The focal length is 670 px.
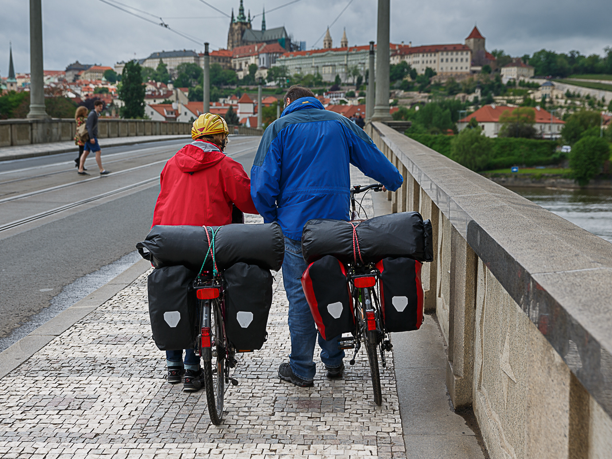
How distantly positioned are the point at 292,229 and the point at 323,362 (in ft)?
3.12

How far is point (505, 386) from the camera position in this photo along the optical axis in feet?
8.82

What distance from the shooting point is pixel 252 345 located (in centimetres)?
339

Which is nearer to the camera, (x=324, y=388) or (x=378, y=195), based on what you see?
(x=324, y=388)

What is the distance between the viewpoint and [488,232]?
8.85 feet

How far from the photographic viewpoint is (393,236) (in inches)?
134

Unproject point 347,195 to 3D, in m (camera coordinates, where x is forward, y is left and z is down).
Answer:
(3.92, -0.24, -0.20)

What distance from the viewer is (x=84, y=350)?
4504mm

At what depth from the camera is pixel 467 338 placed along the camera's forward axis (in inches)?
137

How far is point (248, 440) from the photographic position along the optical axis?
322 cm

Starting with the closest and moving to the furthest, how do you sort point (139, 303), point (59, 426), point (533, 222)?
point (533, 222), point (59, 426), point (139, 303)

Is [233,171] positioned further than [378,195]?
No

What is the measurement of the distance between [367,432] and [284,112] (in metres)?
1.85

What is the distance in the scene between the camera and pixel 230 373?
13.8ft

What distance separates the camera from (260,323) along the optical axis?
335 cm

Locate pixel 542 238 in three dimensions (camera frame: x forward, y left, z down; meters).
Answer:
(2.45, -0.87, 0.03)

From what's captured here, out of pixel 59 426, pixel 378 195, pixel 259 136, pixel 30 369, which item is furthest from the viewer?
pixel 259 136

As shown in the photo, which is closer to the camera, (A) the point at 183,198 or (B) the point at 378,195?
(A) the point at 183,198

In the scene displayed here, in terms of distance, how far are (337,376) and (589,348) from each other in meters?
2.73

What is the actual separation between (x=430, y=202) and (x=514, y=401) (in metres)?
3.05

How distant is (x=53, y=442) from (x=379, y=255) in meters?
1.80

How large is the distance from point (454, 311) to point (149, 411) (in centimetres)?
174

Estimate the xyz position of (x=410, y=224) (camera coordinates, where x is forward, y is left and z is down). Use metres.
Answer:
(3.37, -0.53, -0.03)
